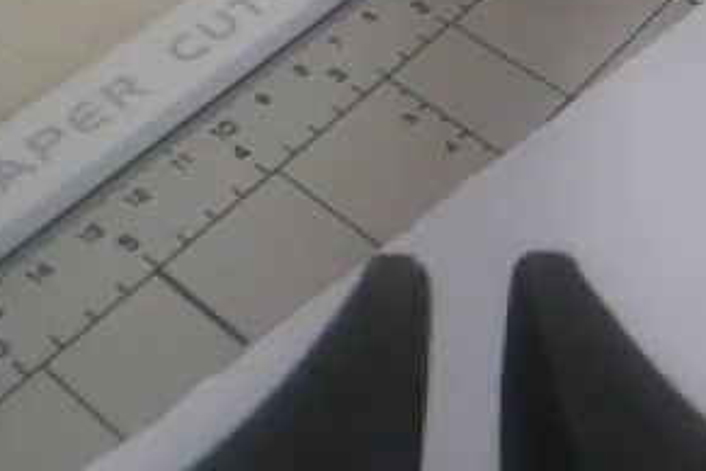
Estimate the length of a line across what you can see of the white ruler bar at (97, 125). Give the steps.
Real size ≈ 1.8 cm
Edge pixels: (66, 82), (126, 164)
Apparent size = sqrt((126 - 66)^2 + (164 - 82)^2) = 102 px
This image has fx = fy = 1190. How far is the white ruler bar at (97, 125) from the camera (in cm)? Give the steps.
Depth = focal length * real size / apparent size = 1190 * 1.8 / 102 = 21.0 cm
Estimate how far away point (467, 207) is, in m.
0.210
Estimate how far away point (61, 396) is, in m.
0.180
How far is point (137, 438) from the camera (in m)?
0.176
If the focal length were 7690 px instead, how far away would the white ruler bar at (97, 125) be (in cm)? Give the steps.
Depth = focal length * real size / apparent size = 7690 * 1.8 / 102 = 135.7 cm
